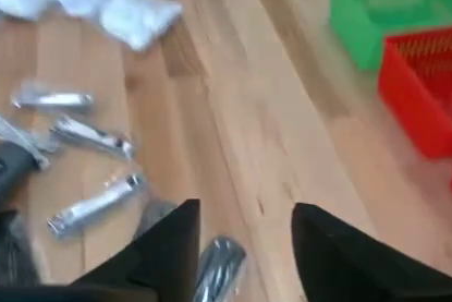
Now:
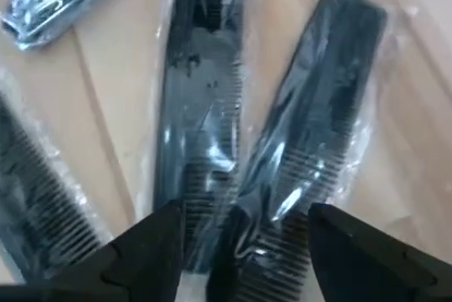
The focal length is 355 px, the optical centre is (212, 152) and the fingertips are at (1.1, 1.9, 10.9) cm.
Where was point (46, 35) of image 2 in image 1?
[69, 233]
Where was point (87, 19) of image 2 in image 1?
[92, 228]
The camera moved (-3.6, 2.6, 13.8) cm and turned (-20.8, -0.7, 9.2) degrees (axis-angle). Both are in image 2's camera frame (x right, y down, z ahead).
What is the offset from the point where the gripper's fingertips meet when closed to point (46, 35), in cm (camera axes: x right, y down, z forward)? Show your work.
Same point in image 1: (69, 233)
Lens distortion: small
With the camera's turn undone = (69, 233) rotated by (20.8, 0.7, -9.2) degrees = (82, 124)
Parallax in y = 124 - 35 = 89 px
Pixels from centre = 124 - 152 = -28 px
Depth = (focal length * move down - pixels from centre * move ahead) / parallax = (355 * 2.6 - (-28) * 13.8) / 89 = (923 - (-386.4)) / 89 = 1309.4 / 89 = 14.7 cm
Right of the camera = (x - centre x) * depth / focal length = (46 - 212) * 14.7 / 355 = -6.9 cm
Down from the camera = (y - centre y) * depth / focal length = (35 - 152) * 14.7 / 355 = -4.8 cm
Offset = (right, down, depth) - fingertips = (-6.9, -4.8, 14.7) - (1.1, 1.9, 10.9) = (-8.0, -6.7, 3.8) cm
Between the fingers? no
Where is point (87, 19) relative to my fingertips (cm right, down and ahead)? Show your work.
Same point in image 1: (92, 228)
Lens distortion: small
With the camera's turn undone = (92, 228) rotated by (20.8, 0.7, -9.2) degrees = (102, 116)
Parallax in y = 116 - 19 = 97 px
Pixels from centre = 116 - 152 = -36 px
Depth = (focal length * move down - pixels from centre * move ahead) / parallax = (355 * 2.6 - (-36) * 13.8) / 97 = (923 - (-496.8)) / 97 = 1419.8 / 97 = 14.6 cm
Right of the camera = (x - centre x) * depth / focal length = (87 - 212) * 14.6 / 355 = -5.1 cm
Down from the camera = (y - centre y) * depth / focal length = (19 - 152) * 14.6 / 355 = -5.5 cm
Offset = (right, down, depth) - fingertips = (-5.1, -5.5, 14.6) - (1.1, 1.9, 10.9) = (-6.2, -7.4, 3.7) cm
Between the fingers? no
